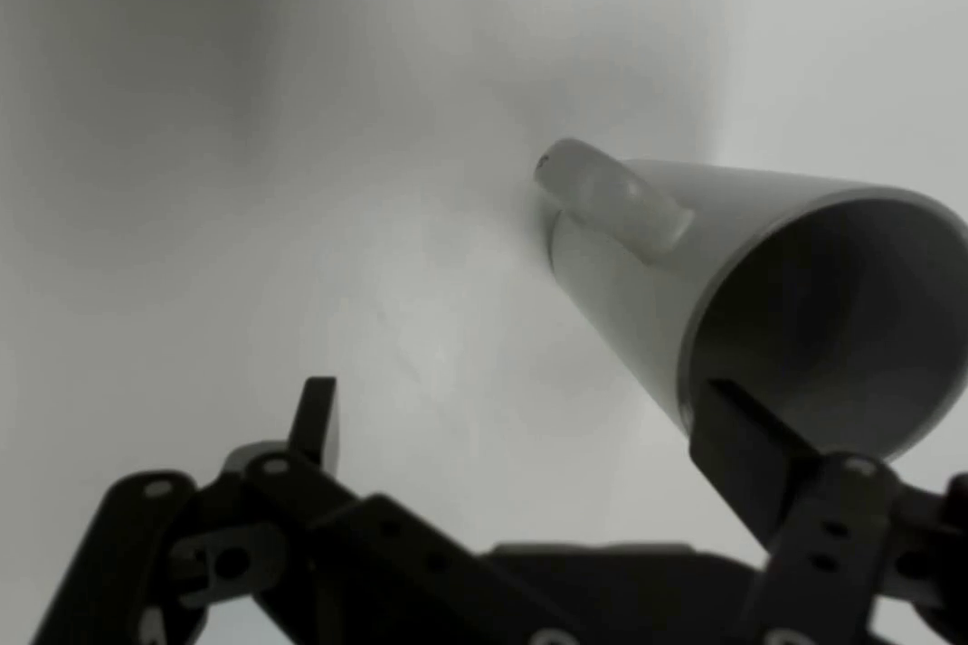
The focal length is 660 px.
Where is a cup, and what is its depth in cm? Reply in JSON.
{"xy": [779, 281], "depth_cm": 23.3}
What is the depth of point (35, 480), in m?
0.296
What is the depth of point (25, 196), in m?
0.252
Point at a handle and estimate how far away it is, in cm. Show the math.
Location: (598, 191)
Edge pixels: (542, 155), (678, 241)
Span in pixels = √((678 − 542)² + (241 − 155)²) = 161 px
Real span ≈ 4.3 cm
Depth = focal length × real span / span in pixels = 660 × 4.3 / 161 = 17.6 cm
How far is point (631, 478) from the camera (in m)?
0.329
